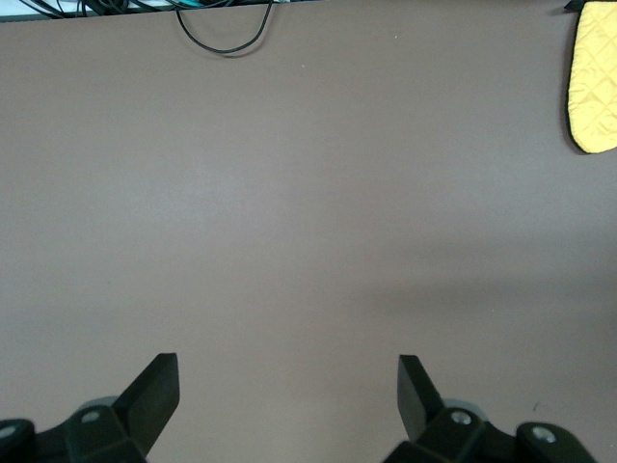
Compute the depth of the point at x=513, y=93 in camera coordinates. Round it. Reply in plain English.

In this image, the depth of the point at x=513, y=93 is roughly 60 cm.

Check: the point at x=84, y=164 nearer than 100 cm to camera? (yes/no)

Yes

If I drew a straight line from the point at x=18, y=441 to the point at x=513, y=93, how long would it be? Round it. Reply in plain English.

distance from the point at x=18, y=441 to the point at x=513, y=93 is roughly 70 cm

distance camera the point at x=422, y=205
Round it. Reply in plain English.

In this image, the depth of the point at x=422, y=205 is roughly 61 cm.

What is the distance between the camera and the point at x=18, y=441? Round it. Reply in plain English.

The camera sees the point at x=18, y=441 at a depth of 9 cm.

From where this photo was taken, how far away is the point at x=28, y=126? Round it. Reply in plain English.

Judging by eye, the point at x=28, y=126 is 63 cm from the camera.

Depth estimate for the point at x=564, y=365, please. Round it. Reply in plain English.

In this image, the depth of the point at x=564, y=365 is roughly 61 cm.

